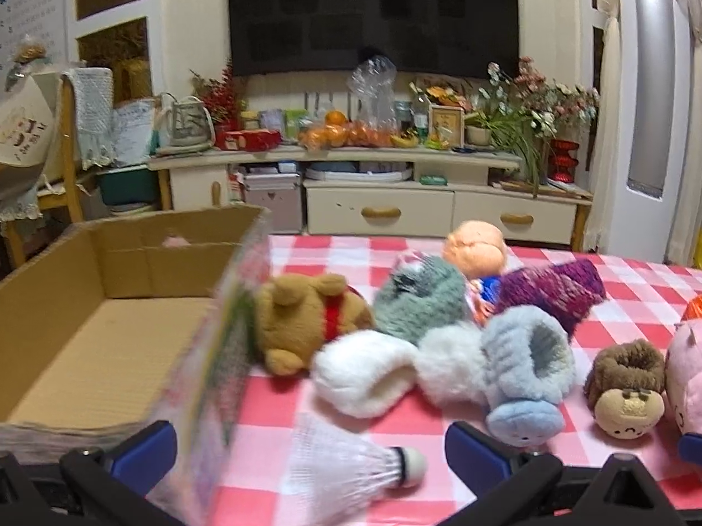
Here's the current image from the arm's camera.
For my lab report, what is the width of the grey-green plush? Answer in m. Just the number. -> 0.08
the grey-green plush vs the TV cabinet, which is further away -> TV cabinet
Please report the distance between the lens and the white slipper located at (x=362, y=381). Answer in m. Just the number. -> 0.25
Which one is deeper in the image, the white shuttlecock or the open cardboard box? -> open cardboard box
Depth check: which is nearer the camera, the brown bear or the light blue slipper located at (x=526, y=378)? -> light blue slipper
